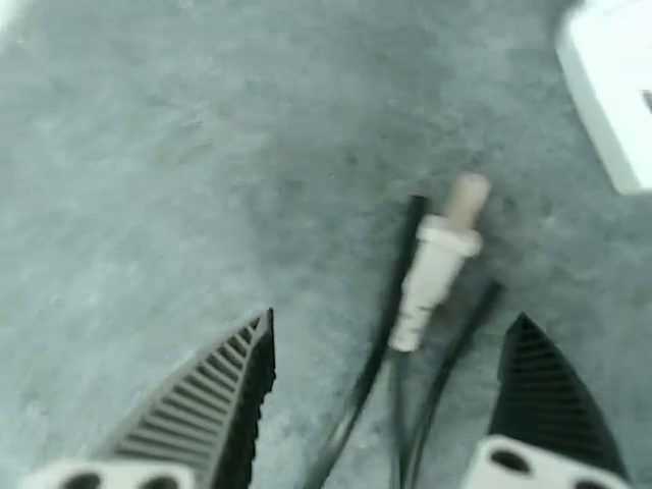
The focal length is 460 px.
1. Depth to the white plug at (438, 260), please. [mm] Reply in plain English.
The camera is separated from the white plug at (438, 260) by 124 mm.
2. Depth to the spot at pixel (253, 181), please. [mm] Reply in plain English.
The camera is separated from the spot at pixel (253, 181) by 162 mm.
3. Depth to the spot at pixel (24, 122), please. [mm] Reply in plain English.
The camera is separated from the spot at pixel (24, 122) by 194 mm.
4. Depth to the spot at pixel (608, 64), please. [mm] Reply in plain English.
The camera is separated from the spot at pixel (608, 64) by 114 mm.
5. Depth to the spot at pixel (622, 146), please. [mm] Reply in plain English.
The camera is separated from the spot at pixel (622, 146) by 112 mm.
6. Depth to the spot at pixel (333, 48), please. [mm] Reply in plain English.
The camera is separated from the spot at pixel (333, 48) by 155 mm.
